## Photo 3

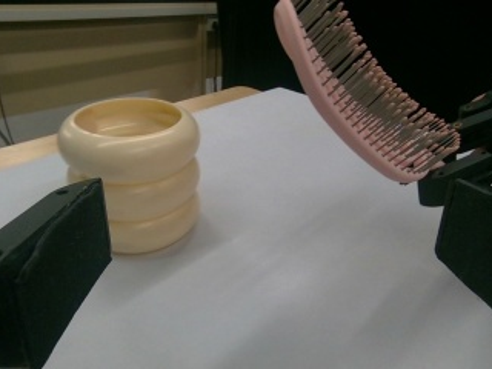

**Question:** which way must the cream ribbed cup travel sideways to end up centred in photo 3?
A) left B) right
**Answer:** B

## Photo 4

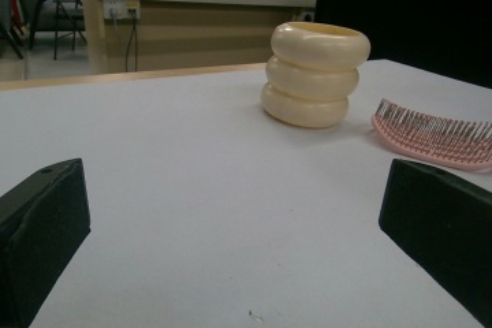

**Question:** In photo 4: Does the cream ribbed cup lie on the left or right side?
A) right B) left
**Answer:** A

